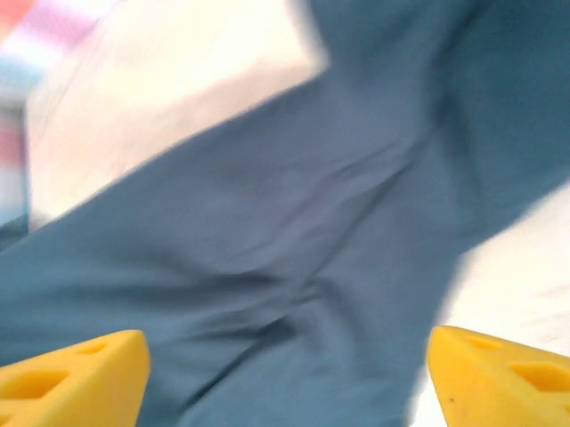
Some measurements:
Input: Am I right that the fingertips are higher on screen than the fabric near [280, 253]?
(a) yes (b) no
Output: (b)
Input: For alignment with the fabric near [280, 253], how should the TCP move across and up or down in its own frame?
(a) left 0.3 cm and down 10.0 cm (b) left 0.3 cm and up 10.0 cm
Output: (a)
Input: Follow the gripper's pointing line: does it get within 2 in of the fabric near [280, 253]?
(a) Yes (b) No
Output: (b)
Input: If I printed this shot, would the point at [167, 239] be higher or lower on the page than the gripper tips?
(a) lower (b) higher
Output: (b)
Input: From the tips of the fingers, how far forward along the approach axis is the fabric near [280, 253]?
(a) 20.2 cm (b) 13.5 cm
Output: (a)
